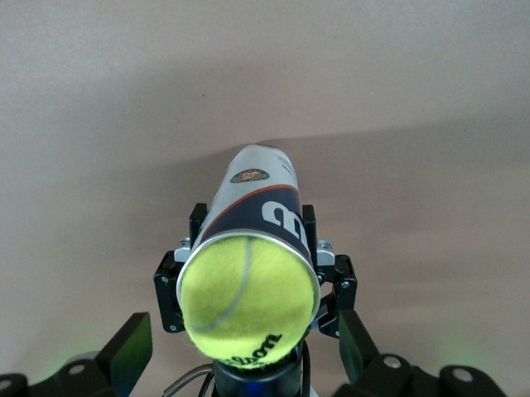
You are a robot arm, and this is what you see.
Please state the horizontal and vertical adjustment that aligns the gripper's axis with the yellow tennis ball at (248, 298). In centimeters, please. Needs 0.2 cm to the right and 1.0 cm up to point at the yellow tennis ball at (248, 298).
